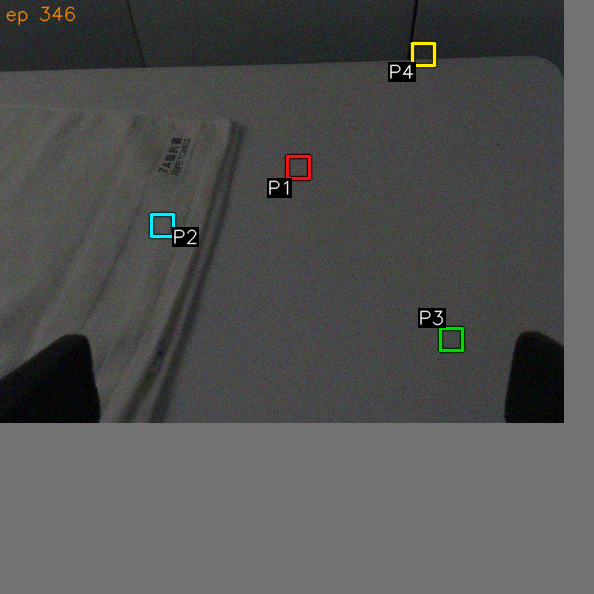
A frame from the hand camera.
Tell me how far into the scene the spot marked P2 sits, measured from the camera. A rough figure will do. The spot marked P2 lies at roughly 465 mm from the camera.
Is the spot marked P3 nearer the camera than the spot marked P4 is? Yes
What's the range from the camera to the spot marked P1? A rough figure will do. In this image, the depth of the spot marked P1 is roughly 507 mm.
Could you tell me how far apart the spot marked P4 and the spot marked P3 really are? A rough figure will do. The vector from the spot marked P4 to the spot marked P3 has a length of 456 mm.
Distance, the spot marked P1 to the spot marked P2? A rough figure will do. In the real scene, the spot marked P1 and the spot marked P2 are separated by 136 mm, point to point.
